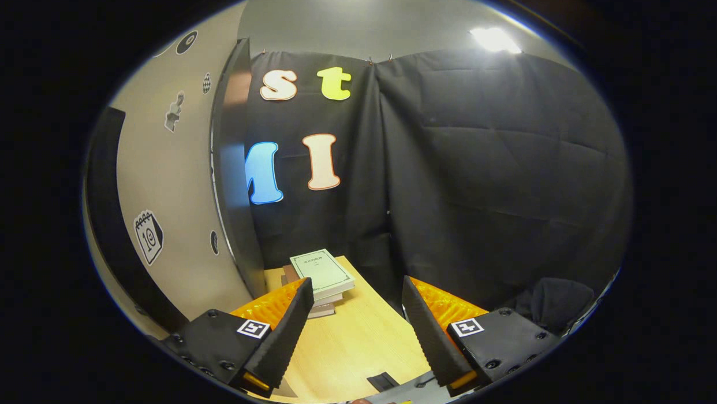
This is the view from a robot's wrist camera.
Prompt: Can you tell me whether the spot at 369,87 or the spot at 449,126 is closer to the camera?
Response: The spot at 449,126.

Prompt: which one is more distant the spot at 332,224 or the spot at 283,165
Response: The spot at 332,224.

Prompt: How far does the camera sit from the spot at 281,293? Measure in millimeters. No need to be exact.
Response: Approximately 112 mm.

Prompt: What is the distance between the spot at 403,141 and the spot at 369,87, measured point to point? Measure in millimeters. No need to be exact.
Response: Approximately 433 mm.

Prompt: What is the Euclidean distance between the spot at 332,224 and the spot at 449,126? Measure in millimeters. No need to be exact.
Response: Approximately 778 mm.

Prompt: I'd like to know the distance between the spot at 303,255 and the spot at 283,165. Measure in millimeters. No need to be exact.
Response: Approximately 458 mm.

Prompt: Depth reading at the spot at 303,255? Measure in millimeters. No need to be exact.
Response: Approximately 709 mm.

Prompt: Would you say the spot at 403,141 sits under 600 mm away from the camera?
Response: No.

